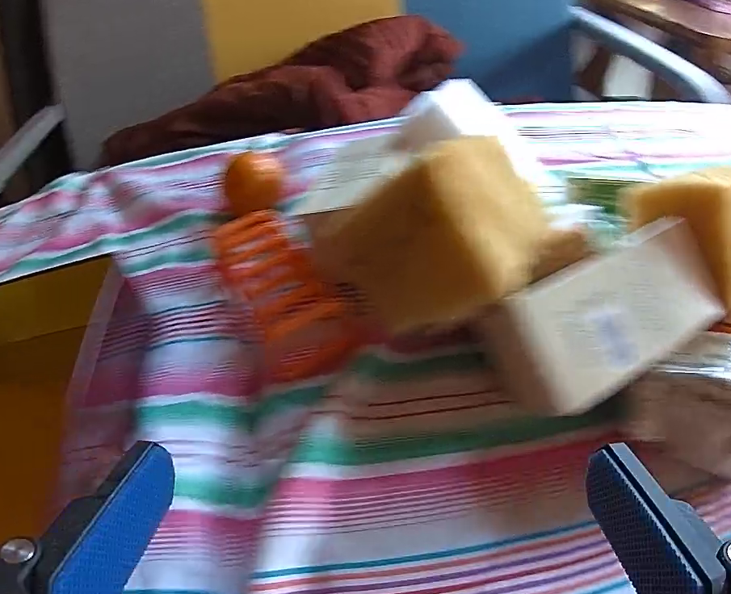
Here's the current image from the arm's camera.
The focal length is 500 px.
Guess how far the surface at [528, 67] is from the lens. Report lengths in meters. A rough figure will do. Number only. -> 0.90
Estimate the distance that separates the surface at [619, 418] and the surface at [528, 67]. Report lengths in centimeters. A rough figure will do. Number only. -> 90
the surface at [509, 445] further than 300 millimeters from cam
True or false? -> False.
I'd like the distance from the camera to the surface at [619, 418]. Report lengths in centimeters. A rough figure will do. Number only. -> 20
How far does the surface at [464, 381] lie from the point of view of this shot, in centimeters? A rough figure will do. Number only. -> 23
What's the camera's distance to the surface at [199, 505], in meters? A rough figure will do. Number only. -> 0.20
